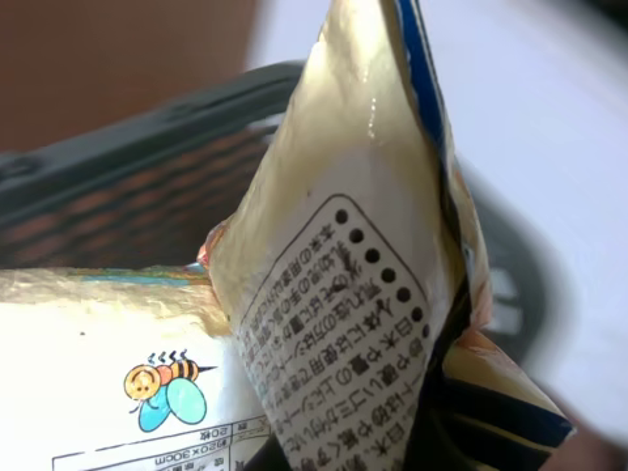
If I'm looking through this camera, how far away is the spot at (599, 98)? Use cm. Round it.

Around 34 cm.

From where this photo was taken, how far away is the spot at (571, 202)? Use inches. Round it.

It's roughly 16 in from the lens.

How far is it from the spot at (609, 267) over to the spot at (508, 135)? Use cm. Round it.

It's about 17 cm.

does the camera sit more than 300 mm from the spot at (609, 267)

yes

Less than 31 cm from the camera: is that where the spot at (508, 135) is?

no

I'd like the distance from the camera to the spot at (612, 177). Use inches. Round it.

It's 14 in away.

